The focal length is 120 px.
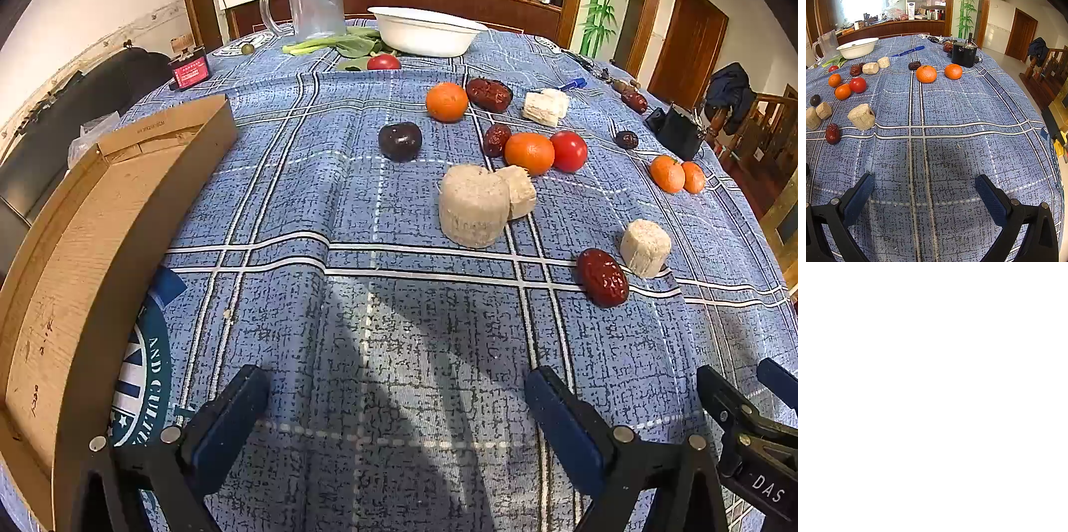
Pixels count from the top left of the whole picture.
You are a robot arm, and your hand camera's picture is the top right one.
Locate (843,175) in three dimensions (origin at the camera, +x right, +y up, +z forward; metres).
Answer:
(-0.100, -0.046, 0.099)

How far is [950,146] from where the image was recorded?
5.26 inches

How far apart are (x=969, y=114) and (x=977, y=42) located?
36.47 inches

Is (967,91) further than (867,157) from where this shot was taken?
Yes

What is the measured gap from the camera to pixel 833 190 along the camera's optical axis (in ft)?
0.280

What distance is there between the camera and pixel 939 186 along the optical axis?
0.106 m

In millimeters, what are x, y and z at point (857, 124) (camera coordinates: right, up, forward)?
(-94, 10, 127)

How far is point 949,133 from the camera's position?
0.143m

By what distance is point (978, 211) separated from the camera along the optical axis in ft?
0.304

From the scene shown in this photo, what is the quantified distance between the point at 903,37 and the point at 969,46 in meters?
0.374

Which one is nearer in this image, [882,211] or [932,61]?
[882,211]

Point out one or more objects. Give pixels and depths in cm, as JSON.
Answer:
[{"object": "blue pen", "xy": [907, 51], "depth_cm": 30.2}, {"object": "date", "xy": [832, 133], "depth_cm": 11.2}]

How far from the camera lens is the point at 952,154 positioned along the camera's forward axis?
128 millimetres

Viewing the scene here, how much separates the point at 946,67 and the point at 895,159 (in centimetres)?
18.8

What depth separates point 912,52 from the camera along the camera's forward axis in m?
0.301

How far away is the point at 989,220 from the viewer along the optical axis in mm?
87

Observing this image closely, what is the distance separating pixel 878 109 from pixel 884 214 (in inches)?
5.26

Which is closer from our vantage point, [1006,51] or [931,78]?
[931,78]
